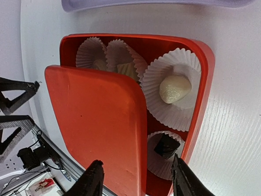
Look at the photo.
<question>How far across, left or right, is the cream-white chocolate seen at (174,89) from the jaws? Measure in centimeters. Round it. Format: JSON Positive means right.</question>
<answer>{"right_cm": 4}</answer>
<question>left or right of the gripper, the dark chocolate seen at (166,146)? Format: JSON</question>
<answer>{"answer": "right"}</answer>
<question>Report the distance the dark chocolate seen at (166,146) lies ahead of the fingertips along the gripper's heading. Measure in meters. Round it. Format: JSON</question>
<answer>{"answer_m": 0.07}</answer>
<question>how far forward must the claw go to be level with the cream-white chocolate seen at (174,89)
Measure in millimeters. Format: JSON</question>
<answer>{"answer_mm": 79}</answer>
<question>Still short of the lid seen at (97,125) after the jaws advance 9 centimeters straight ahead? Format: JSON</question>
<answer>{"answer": false}</answer>
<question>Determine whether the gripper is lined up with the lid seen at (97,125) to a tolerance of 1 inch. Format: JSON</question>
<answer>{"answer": false}</answer>
